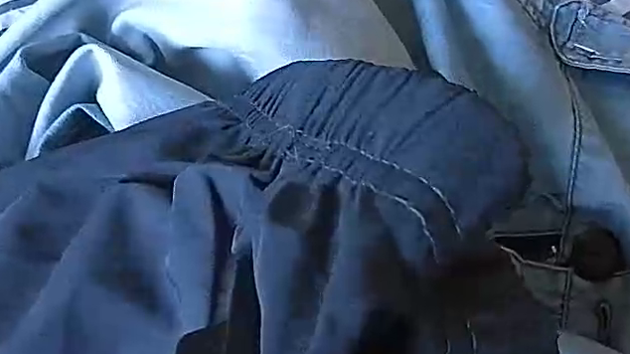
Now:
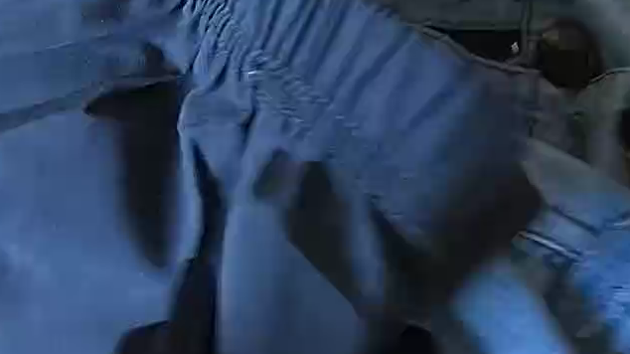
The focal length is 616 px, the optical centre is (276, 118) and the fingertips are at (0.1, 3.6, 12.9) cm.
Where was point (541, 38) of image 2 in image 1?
[576, 241]
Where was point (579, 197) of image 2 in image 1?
out of view
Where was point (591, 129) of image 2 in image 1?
[615, 315]
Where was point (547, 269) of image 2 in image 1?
out of view
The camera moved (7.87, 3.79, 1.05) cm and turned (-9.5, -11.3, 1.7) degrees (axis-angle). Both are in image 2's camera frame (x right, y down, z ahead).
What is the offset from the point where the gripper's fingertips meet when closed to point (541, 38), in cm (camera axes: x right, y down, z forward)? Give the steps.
Same point in image 1: (576, 241)
Lens distortion: too large to triangulate
Depth by eye ≈ 19.8 cm
Right of the camera ≈ 9.2 cm
Down from the camera ≈ -2.8 cm
From the fingertips = (right, down, depth) - fingertips = (9.2, -2.8, 19.8) - (0.1, 3.6, 12.9) = (9.1, -6.4, 6.9) cm
Between the fingers? no
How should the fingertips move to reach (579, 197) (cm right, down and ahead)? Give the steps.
Same point in image 1: out of view, so can't triangulate
Depth by eye ≈ 13.5 cm
Right of the camera ≈ 7.3 cm
Down from the camera ≈ 1.9 cm
From the fingertips = (right, down, depth) - fingertips = (7.3, 1.9, 13.5) - (0.1, 3.6, 12.9) = (7.2, -1.7, 0.6) cm
Between the fingers? no
